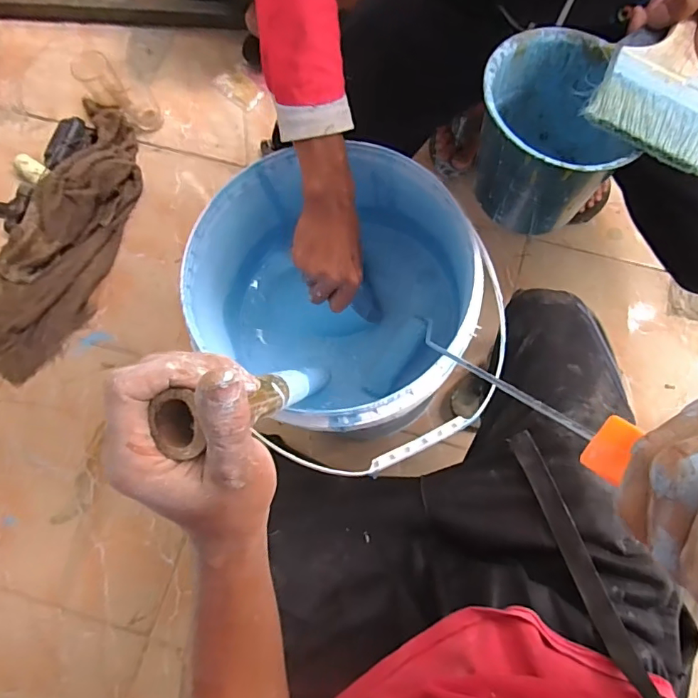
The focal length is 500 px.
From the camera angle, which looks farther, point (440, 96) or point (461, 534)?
point (440, 96)

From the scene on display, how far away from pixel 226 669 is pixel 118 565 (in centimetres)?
61.7

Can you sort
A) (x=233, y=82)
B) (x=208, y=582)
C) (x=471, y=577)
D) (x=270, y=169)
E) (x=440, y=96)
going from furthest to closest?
1. (x=233, y=82)
2. (x=440, y=96)
3. (x=270, y=169)
4. (x=471, y=577)
5. (x=208, y=582)

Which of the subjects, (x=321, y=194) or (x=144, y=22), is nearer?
(x=321, y=194)

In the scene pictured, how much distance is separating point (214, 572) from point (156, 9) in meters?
1.192

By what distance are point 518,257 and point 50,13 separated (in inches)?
42.88

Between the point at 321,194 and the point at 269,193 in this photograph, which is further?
the point at 269,193

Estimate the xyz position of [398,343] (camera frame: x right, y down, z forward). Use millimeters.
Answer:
(67, -6, 632)

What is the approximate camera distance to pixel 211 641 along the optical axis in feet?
1.020

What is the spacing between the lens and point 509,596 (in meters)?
0.451

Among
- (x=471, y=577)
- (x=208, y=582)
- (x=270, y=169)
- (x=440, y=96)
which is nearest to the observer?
(x=208, y=582)

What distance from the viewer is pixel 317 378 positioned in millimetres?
638

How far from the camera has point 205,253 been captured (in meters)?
0.575

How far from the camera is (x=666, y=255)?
0.634 meters

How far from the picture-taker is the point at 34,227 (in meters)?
0.989

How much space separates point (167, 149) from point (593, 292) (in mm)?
843

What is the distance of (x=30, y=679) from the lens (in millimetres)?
821

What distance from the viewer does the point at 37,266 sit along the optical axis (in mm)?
981

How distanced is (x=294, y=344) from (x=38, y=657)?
0.643 m

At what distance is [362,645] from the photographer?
0.490 m

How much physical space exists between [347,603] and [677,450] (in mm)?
478

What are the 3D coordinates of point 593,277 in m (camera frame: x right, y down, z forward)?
(0.446, -0.130, 0.856)

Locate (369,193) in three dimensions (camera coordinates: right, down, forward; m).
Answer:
(0.031, -0.191, 0.622)
